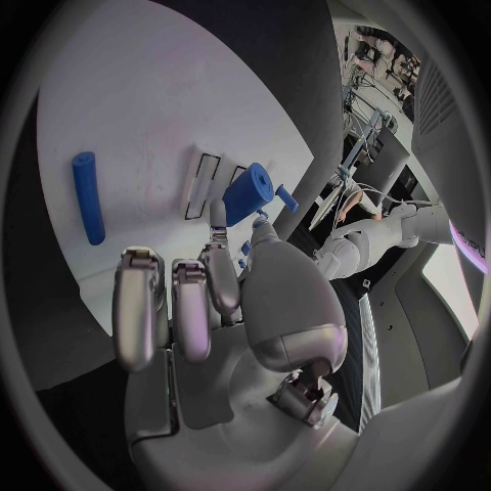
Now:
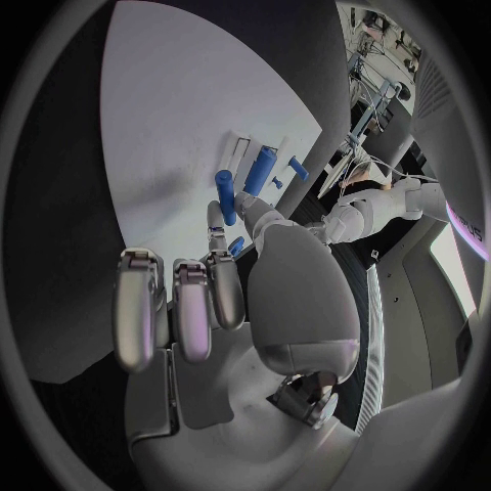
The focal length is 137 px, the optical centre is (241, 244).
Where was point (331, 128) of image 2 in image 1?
[323, 156]
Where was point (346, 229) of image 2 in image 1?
[340, 265]
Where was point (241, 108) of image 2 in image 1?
[209, 117]
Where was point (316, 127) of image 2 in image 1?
[307, 154]
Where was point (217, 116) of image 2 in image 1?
[174, 123]
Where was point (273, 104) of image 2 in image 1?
[254, 117]
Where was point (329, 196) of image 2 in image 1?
[321, 228]
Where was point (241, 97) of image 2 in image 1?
[209, 102]
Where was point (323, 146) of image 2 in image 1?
[314, 176]
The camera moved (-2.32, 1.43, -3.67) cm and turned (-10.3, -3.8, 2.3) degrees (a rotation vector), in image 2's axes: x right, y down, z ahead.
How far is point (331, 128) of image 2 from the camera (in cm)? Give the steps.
Match in image 1: (323, 156)
Lens distortion: too large to triangulate
Depth by eye ≈ 30.3 cm
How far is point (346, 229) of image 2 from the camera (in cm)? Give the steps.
Match in image 1: (340, 265)
Lens distortion: too large to triangulate
Depth by eye ≈ 31.6 cm
